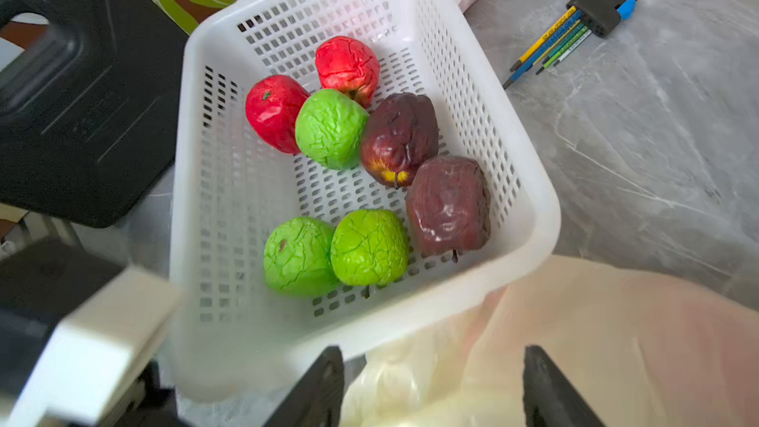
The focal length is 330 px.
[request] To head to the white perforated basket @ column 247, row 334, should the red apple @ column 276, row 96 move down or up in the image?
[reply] Down.
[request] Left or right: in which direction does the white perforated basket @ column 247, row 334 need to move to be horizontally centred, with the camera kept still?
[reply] Right.
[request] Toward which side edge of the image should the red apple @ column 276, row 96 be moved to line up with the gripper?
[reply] Right.
